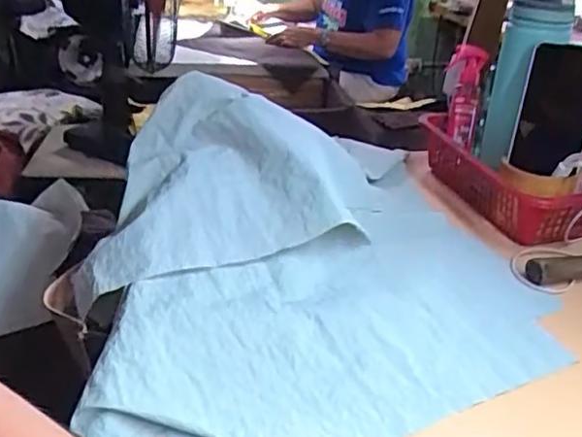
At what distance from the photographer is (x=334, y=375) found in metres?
0.47

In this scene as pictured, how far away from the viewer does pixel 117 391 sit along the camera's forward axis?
42.8cm

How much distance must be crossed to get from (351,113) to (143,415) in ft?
3.53

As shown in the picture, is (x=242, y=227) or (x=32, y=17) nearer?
(x=242, y=227)

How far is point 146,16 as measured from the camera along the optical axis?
1.31 metres

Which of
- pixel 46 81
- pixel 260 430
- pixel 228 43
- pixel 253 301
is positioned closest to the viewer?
pixel 260 430

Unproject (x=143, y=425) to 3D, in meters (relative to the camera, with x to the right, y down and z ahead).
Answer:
(-0.098, 0.138, 0.416)

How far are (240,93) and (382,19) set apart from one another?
1.14m

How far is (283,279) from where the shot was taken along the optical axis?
21.71 inches

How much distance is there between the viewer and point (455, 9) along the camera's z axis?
2.00m

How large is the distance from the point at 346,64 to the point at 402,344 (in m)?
1.28

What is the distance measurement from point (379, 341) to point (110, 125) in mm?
1131

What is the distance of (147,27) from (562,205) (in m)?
1.01

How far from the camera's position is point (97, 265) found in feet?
1.78

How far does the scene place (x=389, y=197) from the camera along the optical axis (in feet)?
2.41

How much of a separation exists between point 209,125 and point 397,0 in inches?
43.99

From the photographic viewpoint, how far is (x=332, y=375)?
47.5 cm

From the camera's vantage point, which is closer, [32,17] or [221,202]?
[221,202]

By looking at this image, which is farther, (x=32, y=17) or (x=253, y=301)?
(x=32, y=17)

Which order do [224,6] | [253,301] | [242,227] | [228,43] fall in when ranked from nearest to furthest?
[253,301], [242,227], [228,43], [224,6]

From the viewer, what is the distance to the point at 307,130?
69.2cm

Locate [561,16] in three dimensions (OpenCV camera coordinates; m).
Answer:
(0.277, -0.207, 0.634)

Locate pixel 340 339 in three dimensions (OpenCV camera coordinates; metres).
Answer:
(0.040, 0.098, 0.503)
